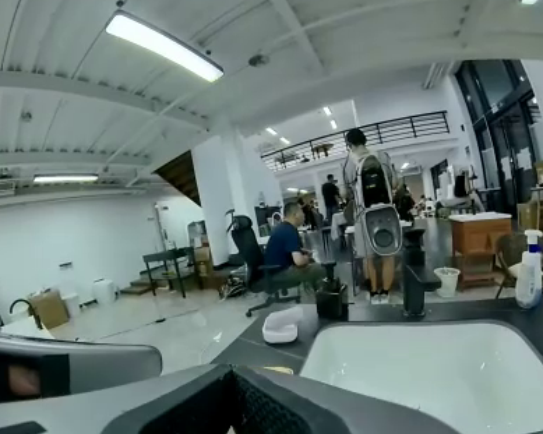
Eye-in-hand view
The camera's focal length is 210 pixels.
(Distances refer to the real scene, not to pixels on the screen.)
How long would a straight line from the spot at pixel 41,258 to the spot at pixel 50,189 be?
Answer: 150 cm.
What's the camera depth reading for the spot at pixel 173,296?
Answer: 336 cm.
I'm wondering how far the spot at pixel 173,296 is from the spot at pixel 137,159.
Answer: 286 cm.
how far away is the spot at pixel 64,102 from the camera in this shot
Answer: 168 cm.
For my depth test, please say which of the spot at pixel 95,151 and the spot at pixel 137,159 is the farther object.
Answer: The spot at pixel 137,159.
